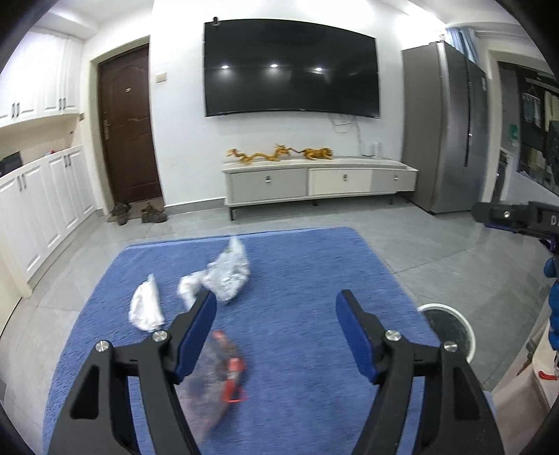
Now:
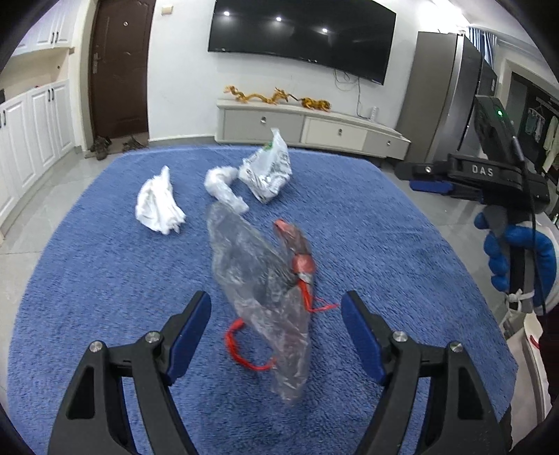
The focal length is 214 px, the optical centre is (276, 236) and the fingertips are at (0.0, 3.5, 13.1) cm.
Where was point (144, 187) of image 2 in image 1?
[136, 292]
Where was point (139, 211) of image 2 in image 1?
[132, 315]
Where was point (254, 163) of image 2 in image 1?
[219, 266]
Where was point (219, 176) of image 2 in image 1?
[186, 286]
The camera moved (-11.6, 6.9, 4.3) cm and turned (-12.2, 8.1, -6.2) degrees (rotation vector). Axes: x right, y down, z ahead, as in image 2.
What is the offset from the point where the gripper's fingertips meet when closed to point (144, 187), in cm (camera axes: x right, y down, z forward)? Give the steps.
Match in image 1: (136, 292)
Lens distortion: too large to triangulate
Depth by eye ≈ 23.1 cm
Right of the camera ≈ -16.7 cm
Down from the camera ≈ -6.1 cm
Offset = (right, down, depth) − fingertips = (-16.7, -6.1, 23.1) − (0.0, 3.5, 13.1) = (-16.7, -9.6, 10.0) cm
Would the fingertips close on that exact spot? no
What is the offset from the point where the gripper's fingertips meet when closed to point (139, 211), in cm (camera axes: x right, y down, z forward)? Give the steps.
Match in image 1: (132, 315)
Lens distortion: too large to triangulate
Depth by eye ≈ 19.5 cm
Right of the camera ≈ -14.6 cm
Down from the camera ≈ -2.6 cm
Offset = (right, down, depth) − fingertips = (-14.6, -2.6, 19.5) − (0.0, 3.5, 13.1) = (-14.6, -6.1, 6.4) cm
Would the fingertips close on that exact spot? no
